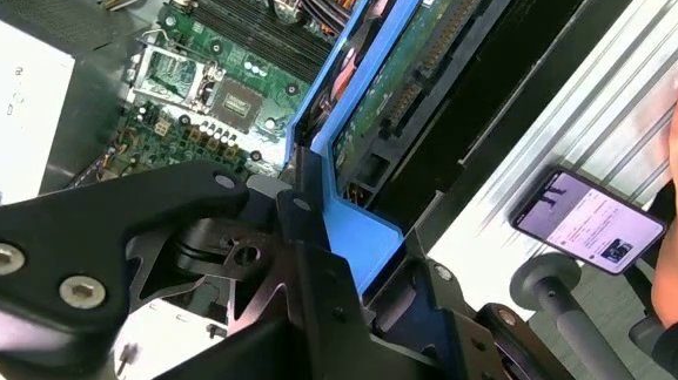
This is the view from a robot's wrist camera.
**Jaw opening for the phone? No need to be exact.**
8 cm

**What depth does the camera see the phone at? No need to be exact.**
49 cm

